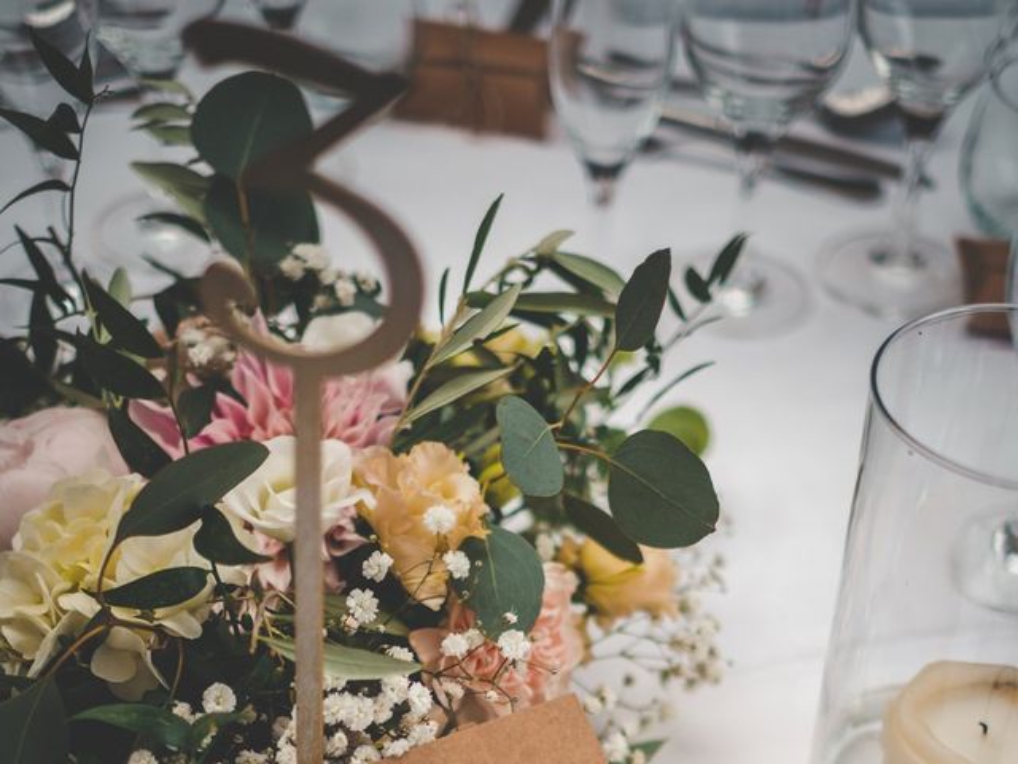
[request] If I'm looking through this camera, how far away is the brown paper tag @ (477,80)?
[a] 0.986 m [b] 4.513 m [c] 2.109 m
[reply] a
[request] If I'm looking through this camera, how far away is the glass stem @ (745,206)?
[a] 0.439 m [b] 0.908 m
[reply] b
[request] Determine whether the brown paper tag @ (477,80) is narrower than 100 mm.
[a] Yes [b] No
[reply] a
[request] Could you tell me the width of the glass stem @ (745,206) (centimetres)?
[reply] 0.9 cm
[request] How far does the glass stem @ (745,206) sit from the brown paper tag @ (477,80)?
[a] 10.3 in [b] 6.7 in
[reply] b
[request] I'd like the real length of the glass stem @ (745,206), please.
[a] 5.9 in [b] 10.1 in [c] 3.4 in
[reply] c
